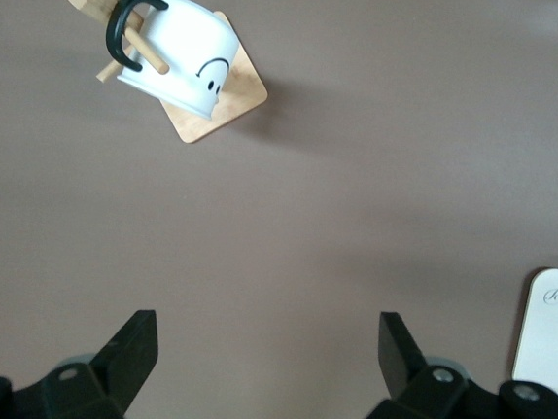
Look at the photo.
### Would you be wrong to say the black handle is in neither the centre nor the left of the picture?
yes

### After a left-right mirror of this image, would the black handle sit in the right or left half?
right

